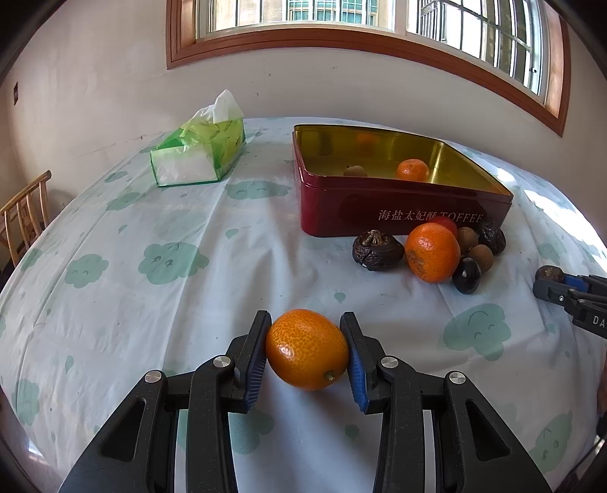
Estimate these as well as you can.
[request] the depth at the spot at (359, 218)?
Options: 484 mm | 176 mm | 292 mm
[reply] 176 mm
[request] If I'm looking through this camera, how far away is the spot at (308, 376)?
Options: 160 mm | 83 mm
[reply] 83 mm
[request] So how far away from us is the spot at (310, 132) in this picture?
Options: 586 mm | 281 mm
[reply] 281 mm
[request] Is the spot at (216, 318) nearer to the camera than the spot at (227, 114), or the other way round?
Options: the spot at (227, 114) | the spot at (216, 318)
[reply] the spot at (216, 318)
